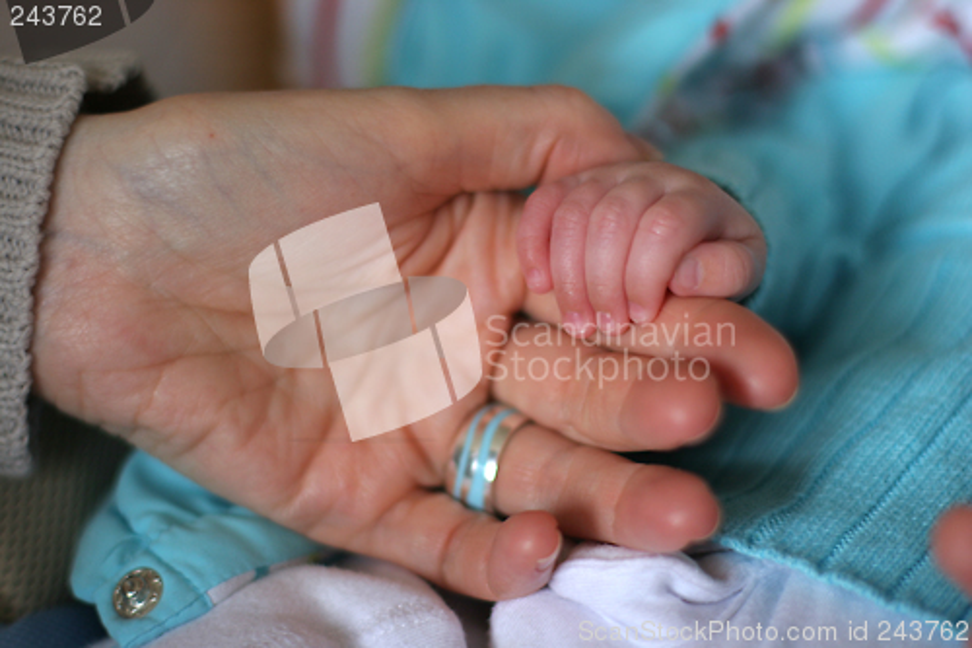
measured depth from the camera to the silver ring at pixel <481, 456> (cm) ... 18.3
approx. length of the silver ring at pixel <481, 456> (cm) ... 2.0
